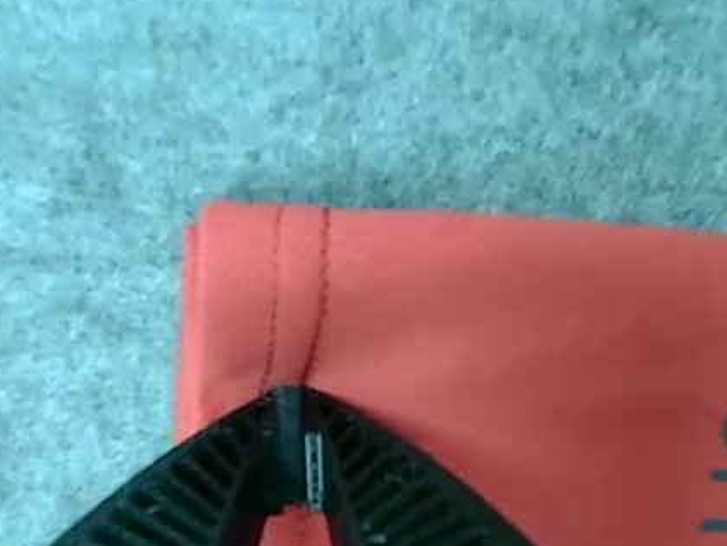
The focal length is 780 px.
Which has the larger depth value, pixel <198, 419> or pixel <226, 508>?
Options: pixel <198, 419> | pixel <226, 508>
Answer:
pixel <198, 419>
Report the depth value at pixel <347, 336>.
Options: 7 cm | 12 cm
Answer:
12 cm
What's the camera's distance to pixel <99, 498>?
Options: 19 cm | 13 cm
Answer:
13 cm
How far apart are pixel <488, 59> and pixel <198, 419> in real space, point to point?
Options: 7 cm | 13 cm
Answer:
7 cm
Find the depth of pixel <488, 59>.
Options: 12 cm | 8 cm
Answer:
12 cm
